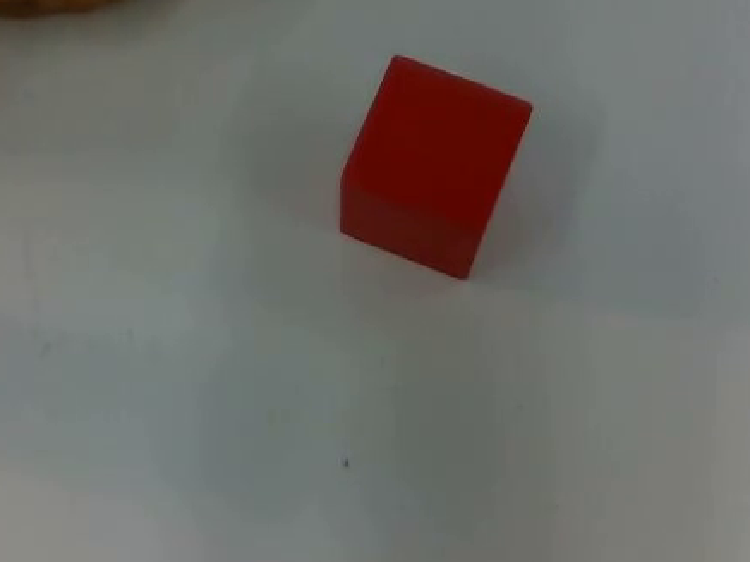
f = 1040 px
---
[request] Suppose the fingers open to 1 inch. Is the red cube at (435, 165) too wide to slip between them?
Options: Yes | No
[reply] Yes
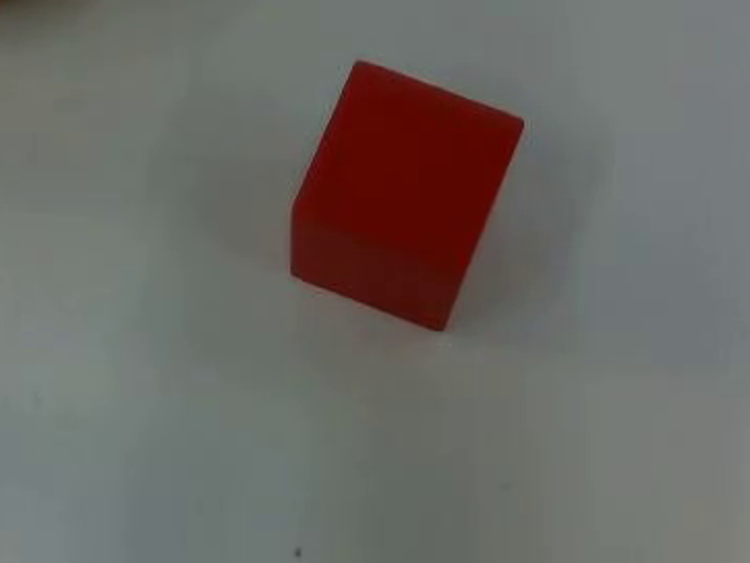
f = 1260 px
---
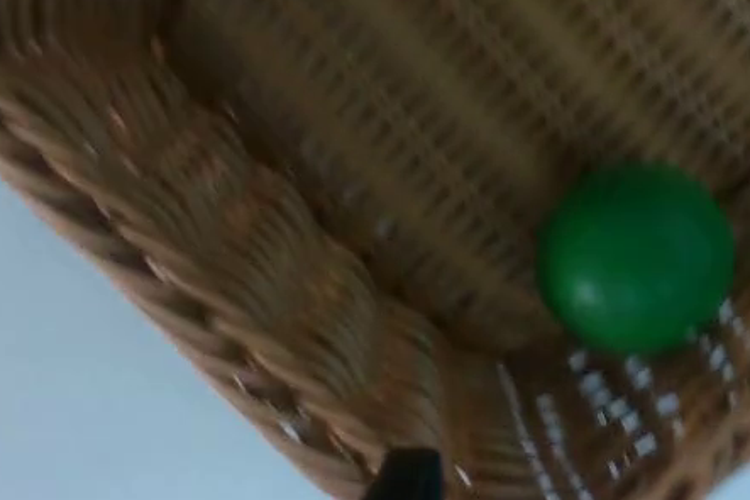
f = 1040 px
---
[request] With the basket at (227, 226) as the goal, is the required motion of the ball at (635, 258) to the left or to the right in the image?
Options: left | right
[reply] left
